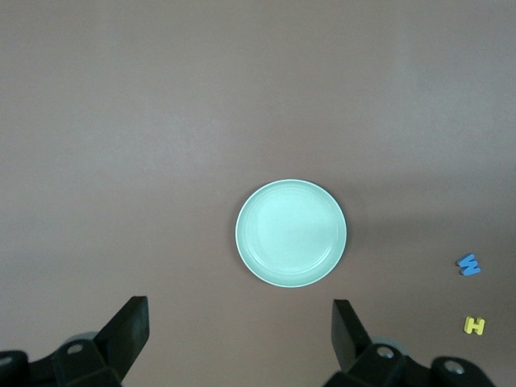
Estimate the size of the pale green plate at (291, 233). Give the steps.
Physical size ≈ 19.9 cm
Edge pixels: (235, 233), (346, 233)
Apparent size = 346 - 235 = 111 px
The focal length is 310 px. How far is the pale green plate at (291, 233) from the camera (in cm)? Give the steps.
Depth = focal length × physical size / apparent size = 310 × 19.9 / 111 = 55.6 cm
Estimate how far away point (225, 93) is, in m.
0.562
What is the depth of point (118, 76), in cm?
56.2
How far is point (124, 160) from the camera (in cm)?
57.9
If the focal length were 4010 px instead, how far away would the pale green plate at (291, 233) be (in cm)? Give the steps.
Depth = focal length × physical size / apparent size = 4010 × 19.9 / 111 = 718.9 cm
